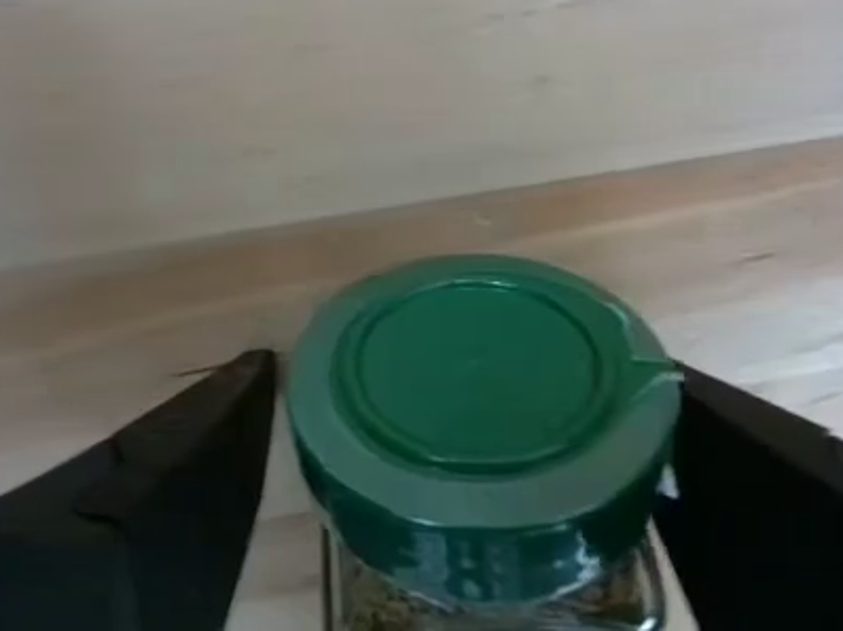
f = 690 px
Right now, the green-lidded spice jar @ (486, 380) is three centimetres from the gripper tips.
